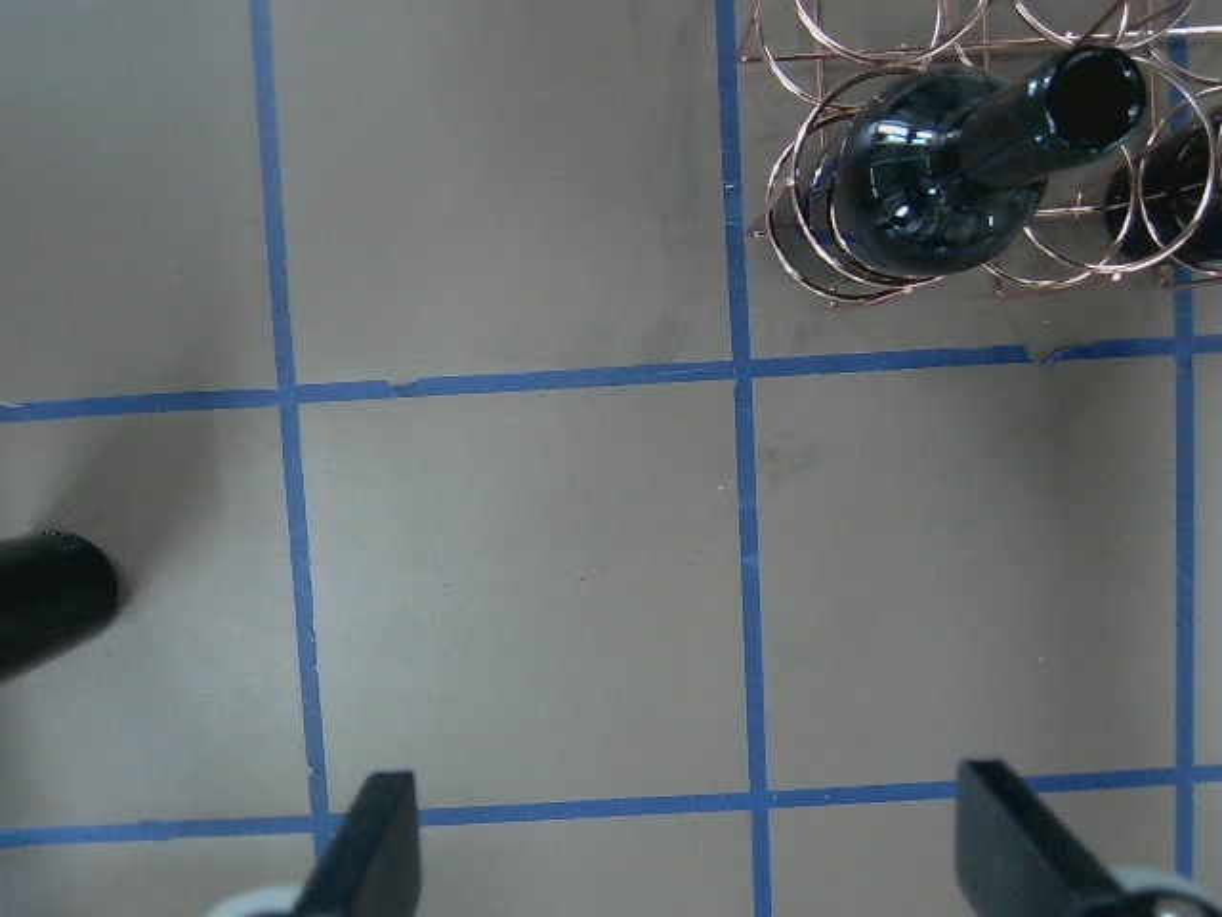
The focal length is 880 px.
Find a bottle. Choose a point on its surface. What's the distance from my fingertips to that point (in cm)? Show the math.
Where the fingertips would meet: pixel (682, 784), depth ≈ 16.0 cm
Bottle: pixel (944, 163), depth ≈ 28.8 cm
Ahead = object depth - fingertip depth = 28.8 - 16.0 = 12.8 cm
Right of the fingertips ≈ 9.4 cm
Down from the fingertips ≈ -15.5 cm
Total distance = √(ahead² + right² + down²) = √(12.8² + 9.4² + (-15.5)²) = 22.2 cm
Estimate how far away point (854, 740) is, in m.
0.49
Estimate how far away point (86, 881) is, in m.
0.49
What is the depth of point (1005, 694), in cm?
48.6
